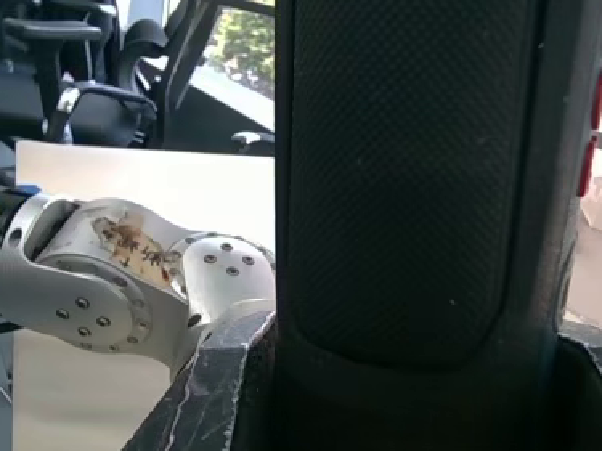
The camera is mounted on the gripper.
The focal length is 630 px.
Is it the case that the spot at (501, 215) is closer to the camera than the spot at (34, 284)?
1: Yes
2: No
1

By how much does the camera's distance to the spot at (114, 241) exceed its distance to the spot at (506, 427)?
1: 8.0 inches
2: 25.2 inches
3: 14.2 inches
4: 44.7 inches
1

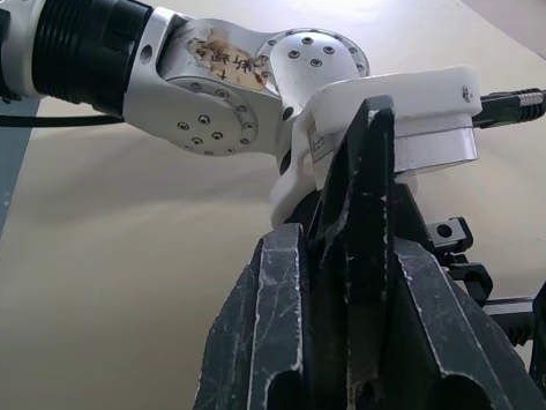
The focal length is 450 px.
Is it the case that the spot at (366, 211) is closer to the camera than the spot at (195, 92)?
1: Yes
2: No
1

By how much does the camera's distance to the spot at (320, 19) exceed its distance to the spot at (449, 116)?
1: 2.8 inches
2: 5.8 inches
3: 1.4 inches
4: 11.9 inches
4

